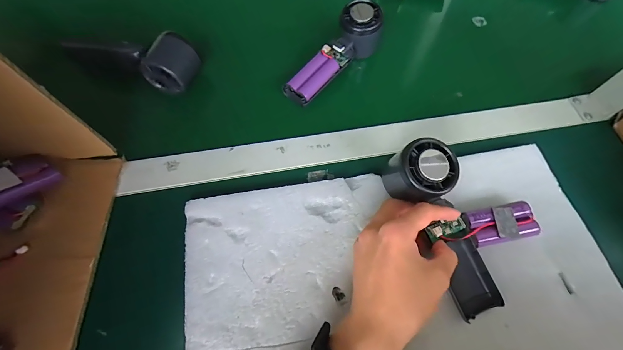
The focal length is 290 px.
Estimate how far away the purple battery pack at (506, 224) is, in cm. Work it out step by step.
Edges: (471, 239), (539, 224)
Physical size ≈ 6.9 cm
Size in the image = √((539 - 471)² + (239 - 224)²) = 70 px
Depth = focal length × physical size / size in the image = 290 × 6.9 / 70 = 28.6 cm
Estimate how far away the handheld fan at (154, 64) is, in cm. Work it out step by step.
Edges: (62, 42), (187, 87)
Physical size ≈ 16.4 cm
Size in the image = √((187 - 62)² + (87 - 42)²) = 133 px
Depth = focal length × physical size / size in the image = 290 × 16.4 / 133 = 35.8 cm
